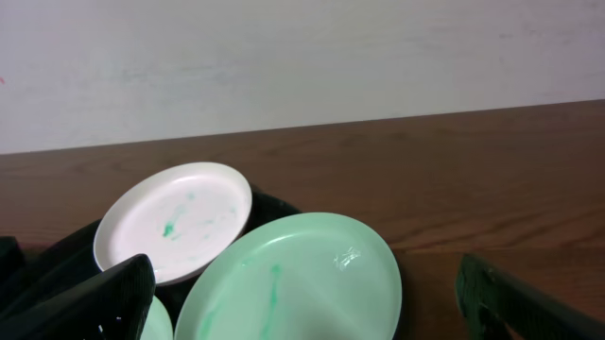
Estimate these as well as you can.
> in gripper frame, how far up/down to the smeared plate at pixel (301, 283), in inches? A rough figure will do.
Down by 5 in
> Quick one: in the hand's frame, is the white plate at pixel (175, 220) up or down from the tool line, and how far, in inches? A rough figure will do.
Down by 6 in
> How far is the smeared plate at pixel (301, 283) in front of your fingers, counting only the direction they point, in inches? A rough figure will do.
5 in
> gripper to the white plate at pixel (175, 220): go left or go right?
Left
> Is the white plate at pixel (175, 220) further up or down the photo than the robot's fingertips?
Up
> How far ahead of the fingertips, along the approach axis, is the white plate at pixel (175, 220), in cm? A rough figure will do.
24 cm
